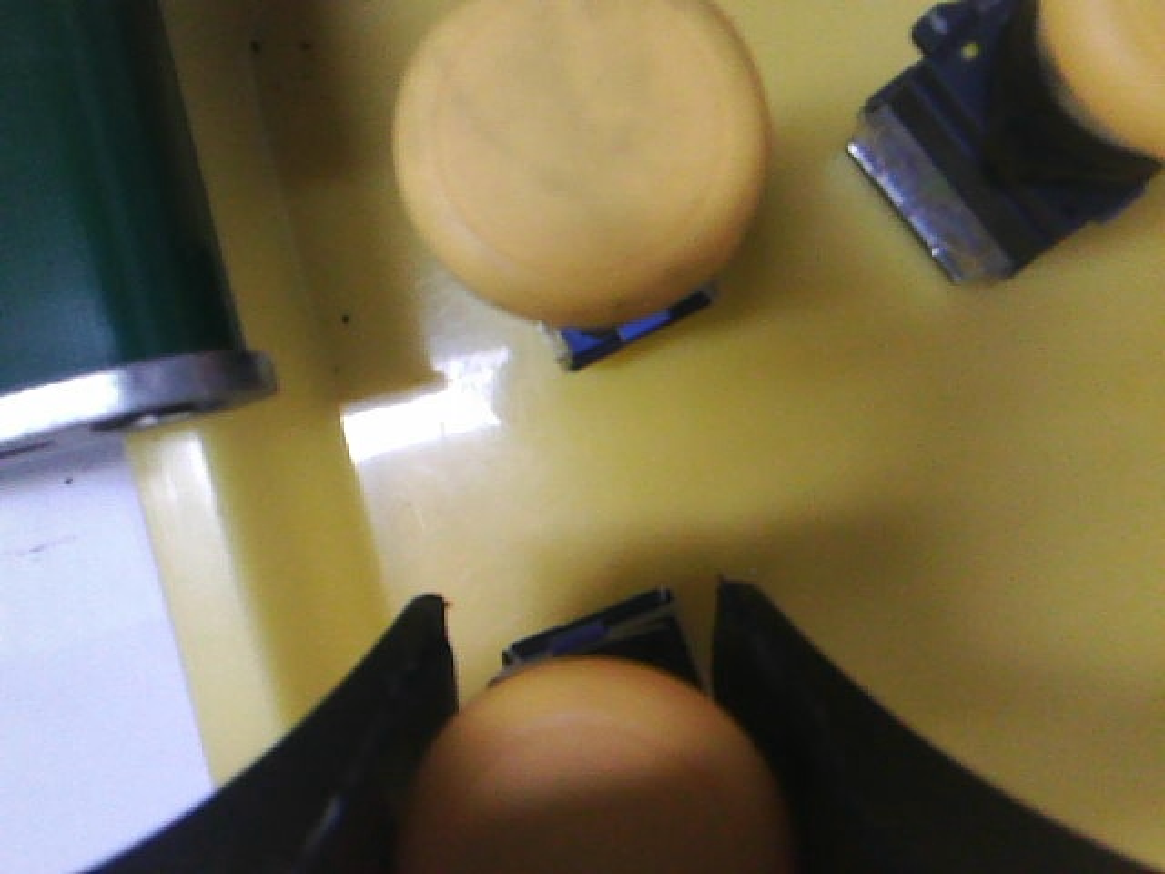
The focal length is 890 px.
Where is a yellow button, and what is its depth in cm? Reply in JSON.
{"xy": [579, 141], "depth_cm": 9.3}
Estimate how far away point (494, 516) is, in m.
0.169
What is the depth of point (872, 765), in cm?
7.4
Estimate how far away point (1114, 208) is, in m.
0.132
